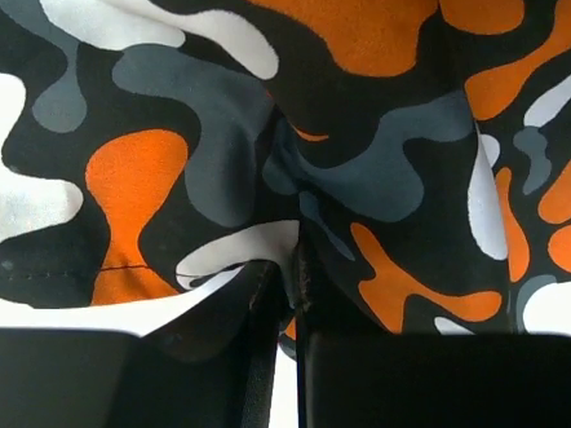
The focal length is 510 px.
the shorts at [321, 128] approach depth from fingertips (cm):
1.0
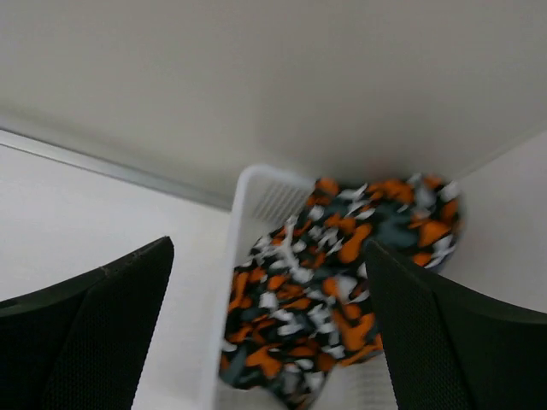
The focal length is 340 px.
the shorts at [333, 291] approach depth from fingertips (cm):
9.9
